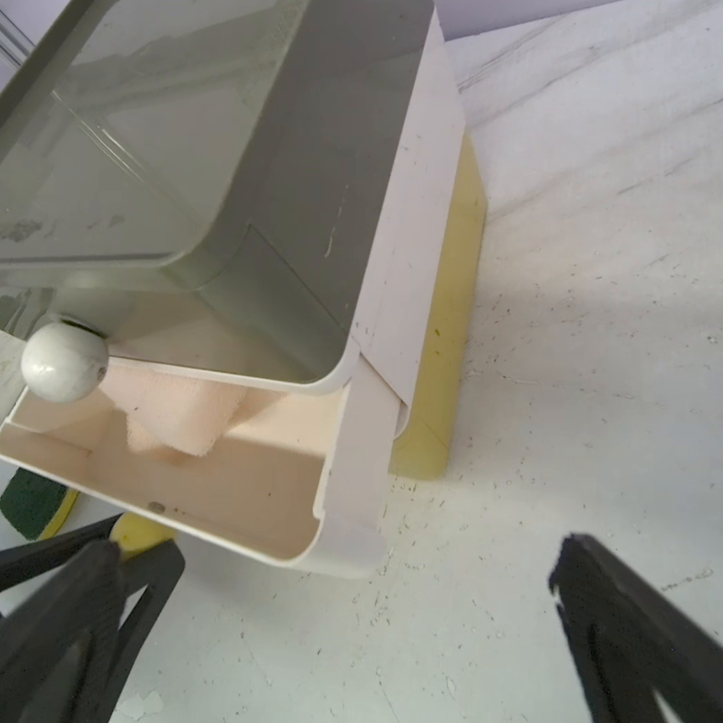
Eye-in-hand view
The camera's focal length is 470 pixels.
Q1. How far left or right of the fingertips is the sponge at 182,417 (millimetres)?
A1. left 70 millimetres

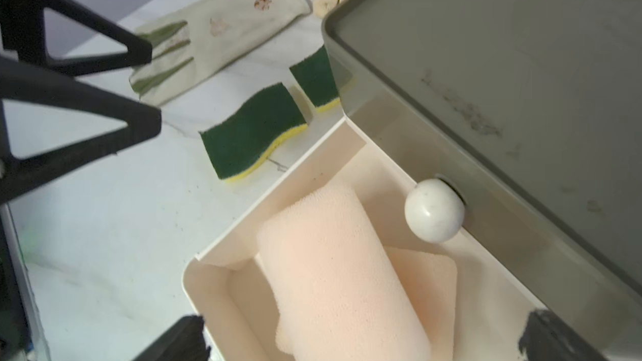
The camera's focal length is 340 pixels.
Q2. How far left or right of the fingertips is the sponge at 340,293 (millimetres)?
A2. left 14 millimetres

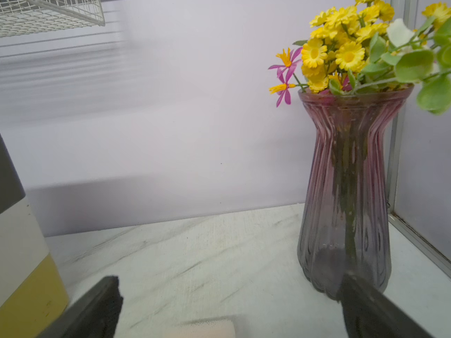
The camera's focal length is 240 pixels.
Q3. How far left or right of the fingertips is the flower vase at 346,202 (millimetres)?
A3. right 120 millimetres

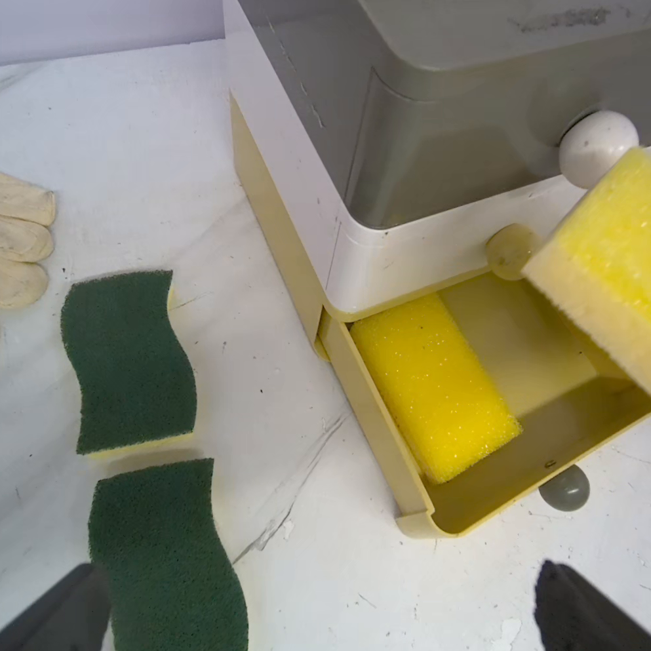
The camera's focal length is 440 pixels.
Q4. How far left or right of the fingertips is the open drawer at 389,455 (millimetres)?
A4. right 38 millimetres

